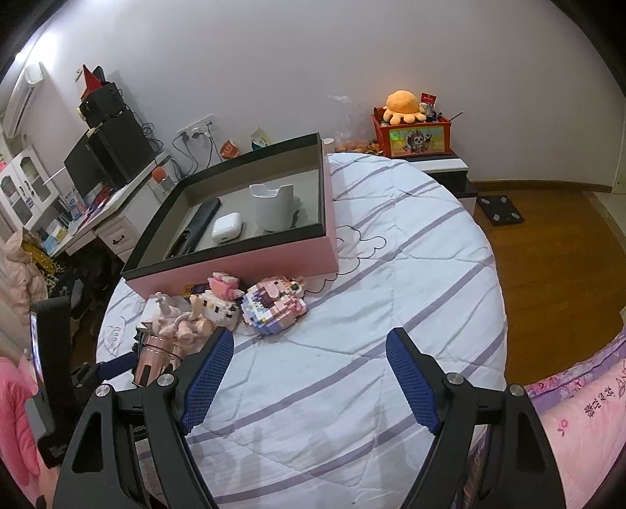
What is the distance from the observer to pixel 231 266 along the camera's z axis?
0.23 meters

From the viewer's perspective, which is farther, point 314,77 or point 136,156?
point 136,156

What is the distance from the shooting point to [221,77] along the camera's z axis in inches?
33.09

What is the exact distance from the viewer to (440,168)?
811 millimetres

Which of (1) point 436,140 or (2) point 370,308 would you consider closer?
(2) point 370,308

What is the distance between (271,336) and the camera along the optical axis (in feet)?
0.68

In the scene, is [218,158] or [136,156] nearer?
[136,156]

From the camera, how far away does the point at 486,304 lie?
160mm

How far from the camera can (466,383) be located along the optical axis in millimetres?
66

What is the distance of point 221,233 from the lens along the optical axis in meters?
0.30

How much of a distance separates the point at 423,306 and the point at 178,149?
146.2 centimetres

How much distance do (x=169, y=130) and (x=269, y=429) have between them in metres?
1.48

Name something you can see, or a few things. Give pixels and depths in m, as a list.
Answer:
- striped bed cover (352, 391): 0.154 m

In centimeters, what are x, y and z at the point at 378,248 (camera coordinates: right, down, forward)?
(7.0, -2.0, 23.4)

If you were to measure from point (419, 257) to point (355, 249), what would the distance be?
0.215 feet

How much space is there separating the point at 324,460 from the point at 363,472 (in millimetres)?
29

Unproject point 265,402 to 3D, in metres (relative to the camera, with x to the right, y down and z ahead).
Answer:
(-0.034, 0.104, 0.166)

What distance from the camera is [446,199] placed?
249 millimetres
